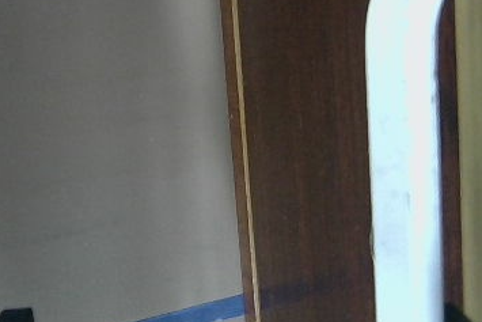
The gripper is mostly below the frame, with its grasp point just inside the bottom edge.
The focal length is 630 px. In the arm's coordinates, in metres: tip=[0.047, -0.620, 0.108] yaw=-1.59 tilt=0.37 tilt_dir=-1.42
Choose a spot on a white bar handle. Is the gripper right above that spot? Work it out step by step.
White bar handle: pixel (408, 171)
Going straight down, the gripper lands at: (108, 218)
Offset right in the picture ≈ 0.017 m
Offset up in the picture ≈ 0.044 m
Picture right, in the arm's axes = (cos(yaw), sin(yaw)) = (cos(-1.59), sin(-1.59)) = (-0.019, -1.000)
Picture up, in the arm's axes = (-sin(yaw), cos(yaw)) = (1.000, -0.019)
Move = offset right × picture right + offset up × picture up = 0.017 × (-0.019, -1.000) + 0.044 × (1.000, -0.019) = (0.044, -0.018) m
Goal = tip + move = (0.047, -0.620) + (0.044, -0.018) = (0.091, -0.638) m
Length of the move = √(0.044² + (-0.018)²) = 0.048 m
Lined up (within 0.02 m)? 0.048 ≥ 0.02, so no
